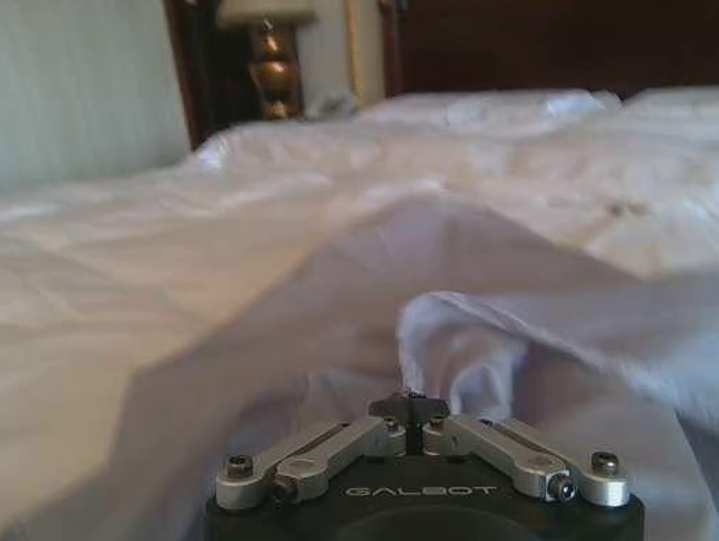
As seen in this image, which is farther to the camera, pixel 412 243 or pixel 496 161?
pixel 496 161

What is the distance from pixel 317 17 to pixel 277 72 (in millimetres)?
337

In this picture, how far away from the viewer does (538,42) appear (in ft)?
5.917

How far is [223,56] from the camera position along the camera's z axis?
11.340 feet

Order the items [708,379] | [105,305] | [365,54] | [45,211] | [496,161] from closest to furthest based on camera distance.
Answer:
[708,379] < [105,305] < [496,161] < [45,211] < [365,54]

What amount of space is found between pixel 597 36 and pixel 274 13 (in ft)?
4.219

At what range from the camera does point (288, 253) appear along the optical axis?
661 mm

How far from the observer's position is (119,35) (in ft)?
10.576

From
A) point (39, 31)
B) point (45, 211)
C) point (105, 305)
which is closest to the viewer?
point (105, 305)

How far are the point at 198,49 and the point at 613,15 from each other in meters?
2.596

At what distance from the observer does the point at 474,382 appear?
0.806 ft

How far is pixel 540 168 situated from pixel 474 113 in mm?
856

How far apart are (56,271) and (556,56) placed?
1656 millimetres

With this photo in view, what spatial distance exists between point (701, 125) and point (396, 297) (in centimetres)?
77.9

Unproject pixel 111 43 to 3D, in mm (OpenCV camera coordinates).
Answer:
(-1430, -1308, 3202)

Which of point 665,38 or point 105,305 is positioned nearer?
point 105,305

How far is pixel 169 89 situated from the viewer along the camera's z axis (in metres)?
3.495

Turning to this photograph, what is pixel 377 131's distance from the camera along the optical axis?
137.7 cm

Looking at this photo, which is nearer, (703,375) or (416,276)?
(703,375)

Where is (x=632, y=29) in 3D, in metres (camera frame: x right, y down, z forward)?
(0.809, -0.712, 1.598)

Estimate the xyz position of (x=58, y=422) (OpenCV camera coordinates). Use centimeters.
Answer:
(-20.0, 10.1, 36.5)

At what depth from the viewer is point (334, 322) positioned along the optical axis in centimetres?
35.9

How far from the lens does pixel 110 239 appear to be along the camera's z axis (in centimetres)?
81.3
